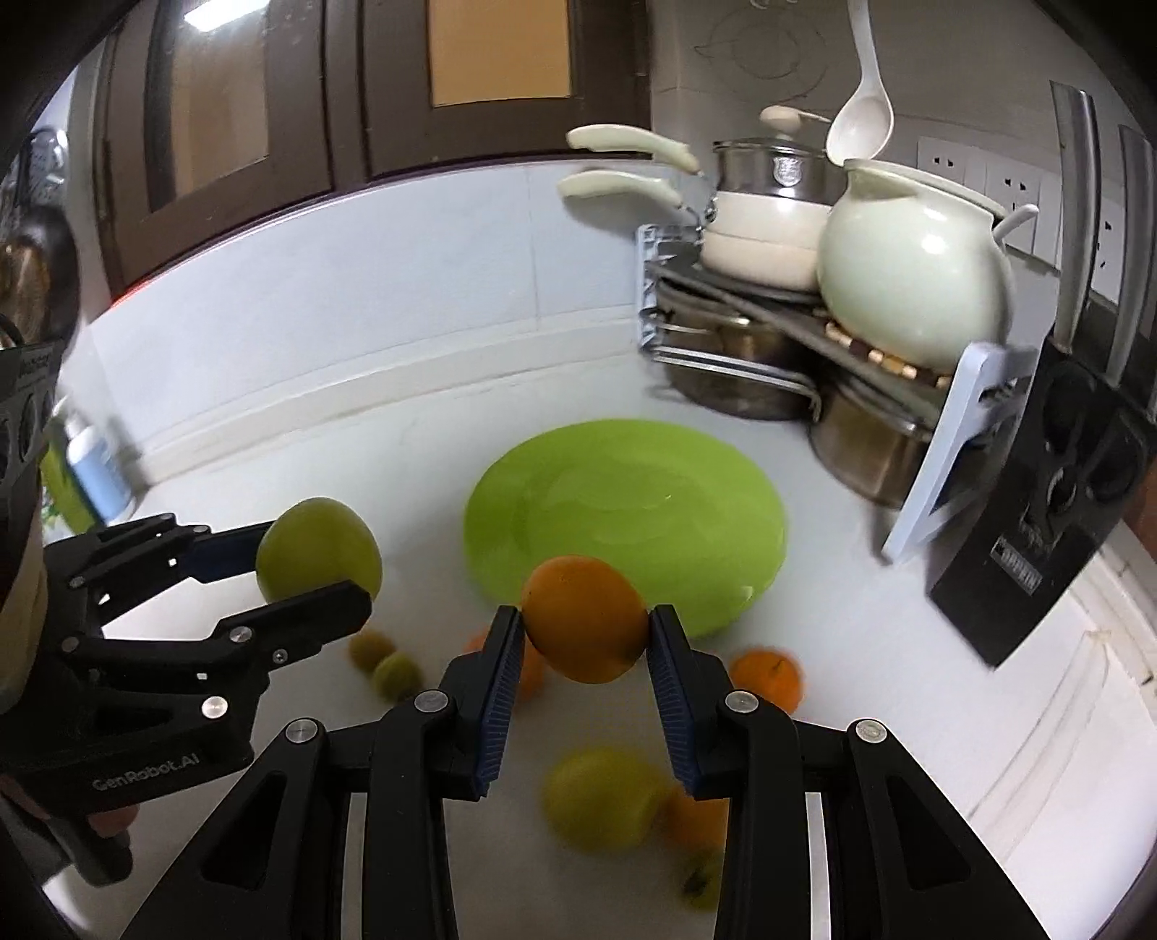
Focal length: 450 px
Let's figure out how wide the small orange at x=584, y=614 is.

3.6 centimeters.

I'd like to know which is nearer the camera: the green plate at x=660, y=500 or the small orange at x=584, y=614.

The small orange.

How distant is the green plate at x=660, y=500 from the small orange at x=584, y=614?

23.0 centimeters.

